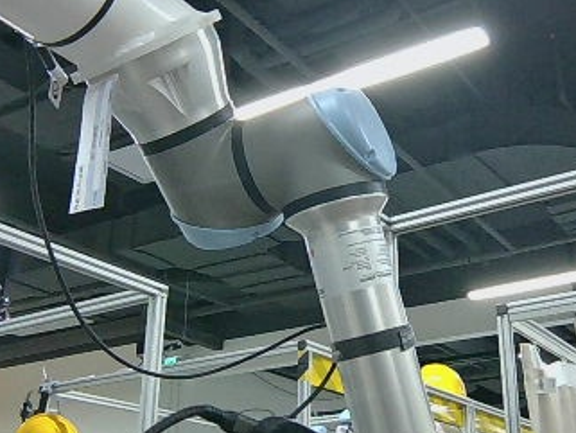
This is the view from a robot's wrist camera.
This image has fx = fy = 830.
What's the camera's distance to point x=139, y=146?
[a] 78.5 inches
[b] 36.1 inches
b
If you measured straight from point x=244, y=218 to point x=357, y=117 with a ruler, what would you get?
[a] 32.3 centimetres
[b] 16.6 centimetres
b
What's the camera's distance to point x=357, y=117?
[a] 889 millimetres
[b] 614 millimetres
a
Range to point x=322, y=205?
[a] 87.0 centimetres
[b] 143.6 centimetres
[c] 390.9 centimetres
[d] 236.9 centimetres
a
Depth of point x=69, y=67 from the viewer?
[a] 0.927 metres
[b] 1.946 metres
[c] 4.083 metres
a
